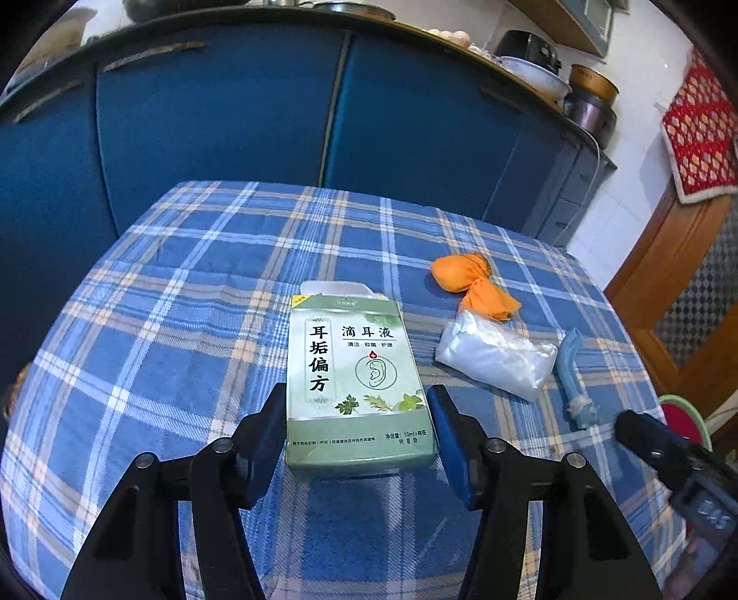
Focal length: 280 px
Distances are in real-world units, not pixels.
distance from the spot at pixel (184, 246) to the spot at pixel (430, 138) - 48.4cm
sensor-to-spot at pixel (472, 159) distance - 54.1cm
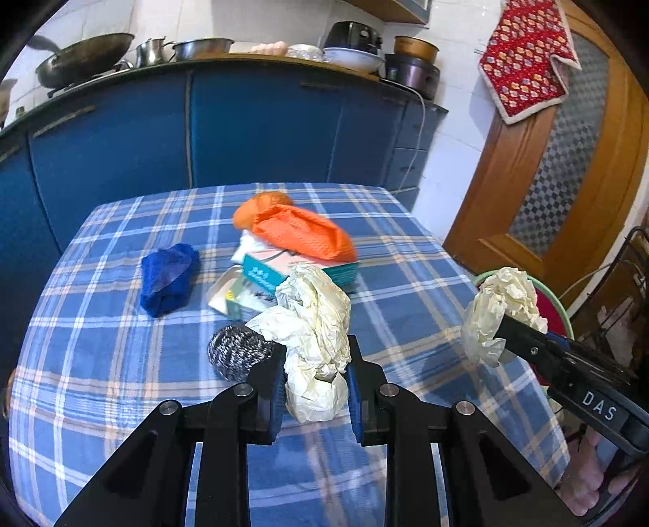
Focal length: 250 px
distance from the spot at pixel (287, 256) to the spot at pixel (448, 423) - 15.9cm
sensor-to-spot at pixel (372, 116) distance - 76.1cm
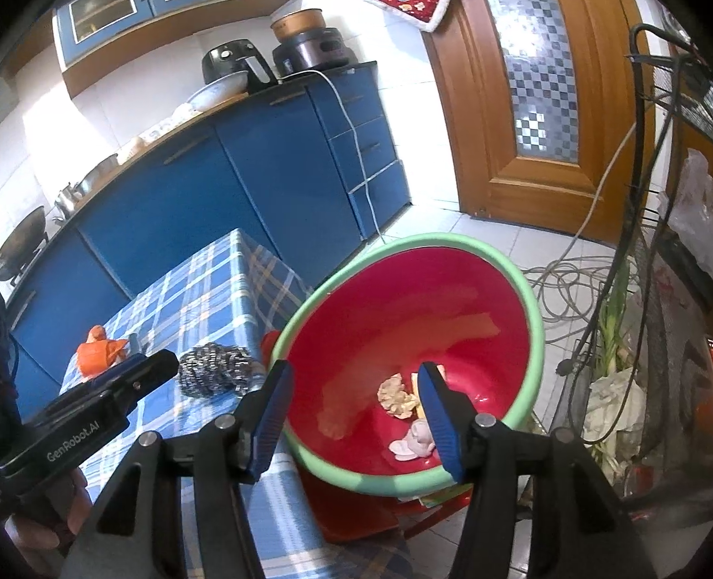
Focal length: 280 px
distance from the spot at pixel (491, 94) to the spot at pixel (165, 250) - 117.1cm
sensor-to-spot at pixel (335, 392) distance - 34.1cm
